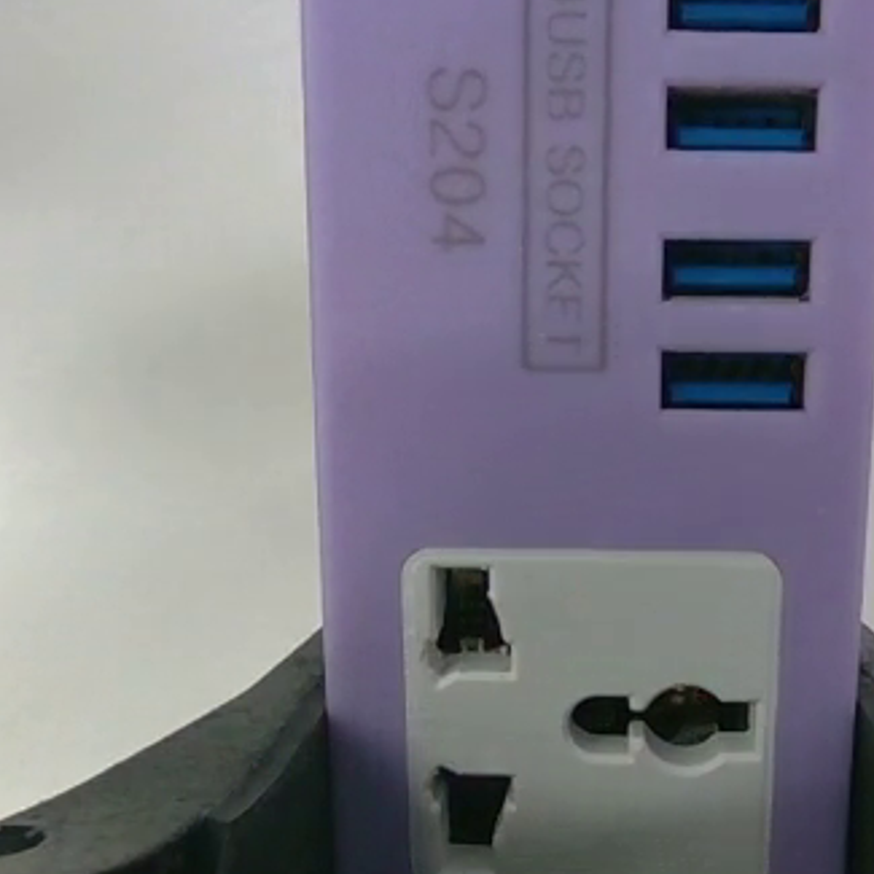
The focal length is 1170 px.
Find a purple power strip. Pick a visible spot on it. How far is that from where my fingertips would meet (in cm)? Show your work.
Where the fingertips would meet: at (594, 619), depth ≈ 15.0 cm
Purple power strip: at (601, 6), depth ≈ 9.1 cm
Ahead = object depth − fingertip depth = 9.1 − 15.0 = -5.9 cm
Right of the fingertips ≈ 0.1 cm
Down from the fingertips ≈ -5.5 cm
Distance = √(ahead² + right² + down²) = √((-5.9)² + 0.1² + (-5.5)²) = 8.1 cm
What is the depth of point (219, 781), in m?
0.087
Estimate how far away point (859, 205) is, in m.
0.095
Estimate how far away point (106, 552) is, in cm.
32.7
